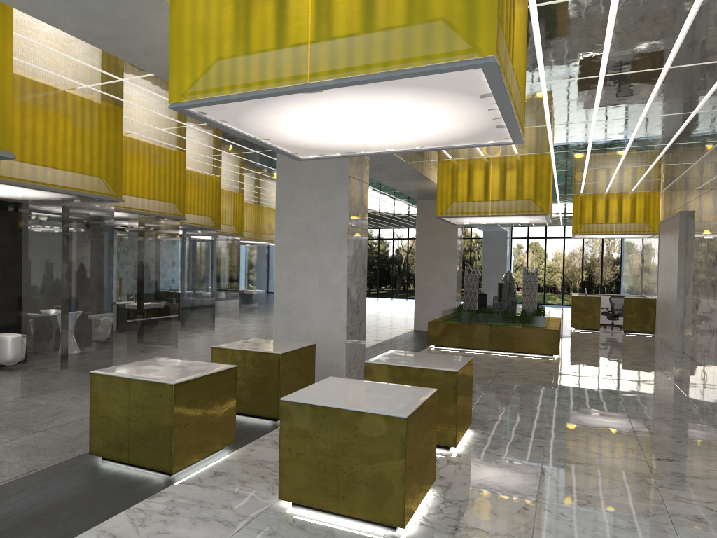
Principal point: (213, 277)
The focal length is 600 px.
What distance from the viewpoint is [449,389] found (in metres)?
8.17

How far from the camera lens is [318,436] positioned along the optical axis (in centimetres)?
599

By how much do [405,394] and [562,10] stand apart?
215 inches

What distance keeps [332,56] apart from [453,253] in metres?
20.6

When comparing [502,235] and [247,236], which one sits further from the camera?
[502,235]

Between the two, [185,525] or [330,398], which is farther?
[330,398]

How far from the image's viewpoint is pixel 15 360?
1359cm

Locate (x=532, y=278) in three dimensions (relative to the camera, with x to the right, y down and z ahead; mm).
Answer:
(10630, 12, 19901)

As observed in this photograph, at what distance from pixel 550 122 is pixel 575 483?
9.35 metres

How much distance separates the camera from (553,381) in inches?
541

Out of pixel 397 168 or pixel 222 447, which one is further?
pixel 397 168

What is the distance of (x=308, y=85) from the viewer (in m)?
5.37

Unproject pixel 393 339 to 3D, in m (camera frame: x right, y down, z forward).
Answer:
(6.40, 2.18, 21.28)

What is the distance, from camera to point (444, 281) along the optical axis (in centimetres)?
2411

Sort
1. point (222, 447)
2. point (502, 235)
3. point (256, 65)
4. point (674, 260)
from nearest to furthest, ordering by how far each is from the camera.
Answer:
1. point (256, 65)
2. point (222, 447)
3. point (674, 260)
4. point (502, 235)

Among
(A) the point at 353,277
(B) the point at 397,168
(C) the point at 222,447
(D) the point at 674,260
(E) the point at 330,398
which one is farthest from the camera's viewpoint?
(D) the point at 674,260

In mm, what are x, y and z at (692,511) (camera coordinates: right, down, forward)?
(5078, 2481, 6349)

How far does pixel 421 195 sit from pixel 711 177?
8.85 m

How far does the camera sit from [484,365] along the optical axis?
625 inches

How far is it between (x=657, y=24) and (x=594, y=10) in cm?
118

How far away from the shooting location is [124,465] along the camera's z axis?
292 inches

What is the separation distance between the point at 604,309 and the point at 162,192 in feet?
75.9

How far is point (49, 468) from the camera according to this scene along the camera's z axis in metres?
7.31
